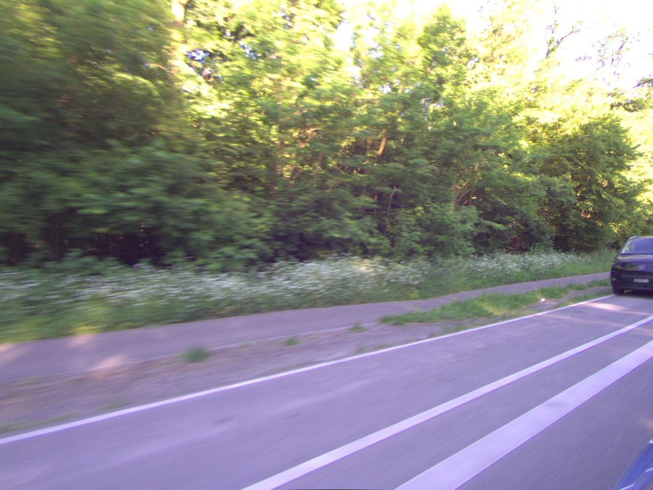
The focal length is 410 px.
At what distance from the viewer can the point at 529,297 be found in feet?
39.8

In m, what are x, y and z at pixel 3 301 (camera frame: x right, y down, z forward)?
(-5.57, 0.93, 7.16)

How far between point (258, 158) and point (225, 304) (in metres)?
7.19

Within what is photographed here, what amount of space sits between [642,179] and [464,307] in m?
28.9

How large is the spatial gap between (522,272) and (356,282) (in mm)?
9389

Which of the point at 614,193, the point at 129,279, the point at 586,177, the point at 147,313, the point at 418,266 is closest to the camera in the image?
the point at 147,313

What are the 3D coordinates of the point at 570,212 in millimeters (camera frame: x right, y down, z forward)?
(15793, -2040, 25814)

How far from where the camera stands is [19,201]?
742 centimetres

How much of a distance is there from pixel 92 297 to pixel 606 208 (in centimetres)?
2876

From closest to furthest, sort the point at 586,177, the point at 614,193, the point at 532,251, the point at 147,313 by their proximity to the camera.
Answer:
1. the point at 147,313
2. the point at 532,251
3. the point at 614,193
4. the point at 586,177

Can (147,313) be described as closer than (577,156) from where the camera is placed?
Yes

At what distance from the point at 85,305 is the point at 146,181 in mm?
2498

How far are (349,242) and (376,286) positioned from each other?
307cm

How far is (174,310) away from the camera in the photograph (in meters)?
8.17

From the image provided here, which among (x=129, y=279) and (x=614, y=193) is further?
(x=614, y=193)

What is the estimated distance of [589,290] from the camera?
14.0 m

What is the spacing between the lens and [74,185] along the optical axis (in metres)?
7.64

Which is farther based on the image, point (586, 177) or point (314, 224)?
point (586, 177)

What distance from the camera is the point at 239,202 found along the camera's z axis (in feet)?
39.6

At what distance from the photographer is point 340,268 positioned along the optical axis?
39.0ft

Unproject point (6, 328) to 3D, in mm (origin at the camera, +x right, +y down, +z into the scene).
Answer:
(-5152, 1295, 6687)

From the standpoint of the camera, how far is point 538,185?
20.6 metres

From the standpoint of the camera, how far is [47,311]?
746 cm
